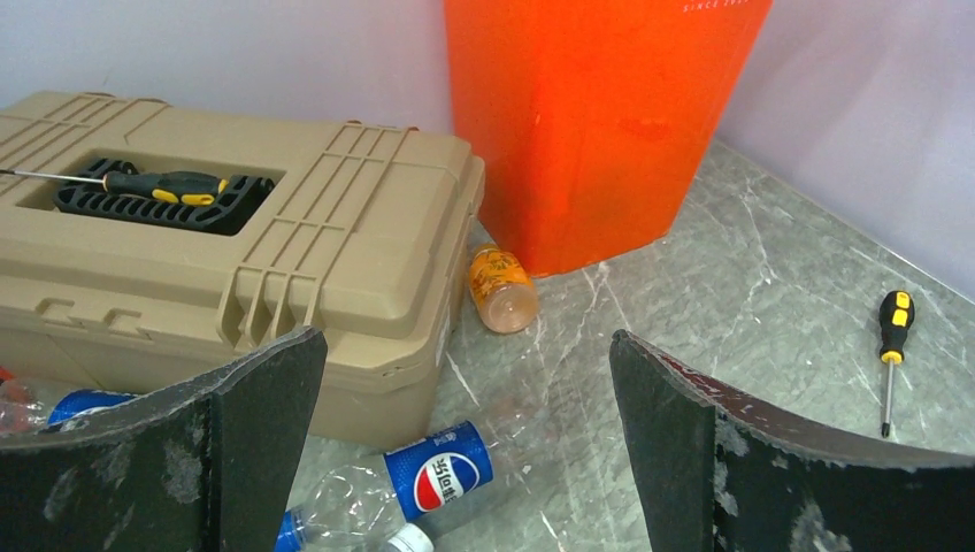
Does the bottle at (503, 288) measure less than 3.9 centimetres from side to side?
no
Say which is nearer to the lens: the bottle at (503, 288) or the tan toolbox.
the tan toolbox
